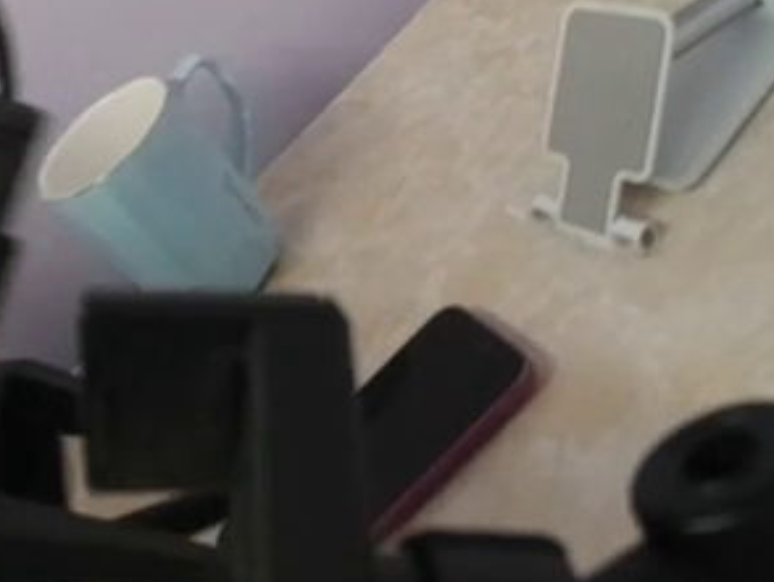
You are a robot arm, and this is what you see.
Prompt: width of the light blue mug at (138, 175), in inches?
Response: 4.9 inches

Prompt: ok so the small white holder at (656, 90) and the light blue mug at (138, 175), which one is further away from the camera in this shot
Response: the light blue mug

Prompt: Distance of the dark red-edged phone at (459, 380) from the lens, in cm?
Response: 53.1 centimetres

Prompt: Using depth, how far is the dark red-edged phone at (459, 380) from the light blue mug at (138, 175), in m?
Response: 0.186 metres

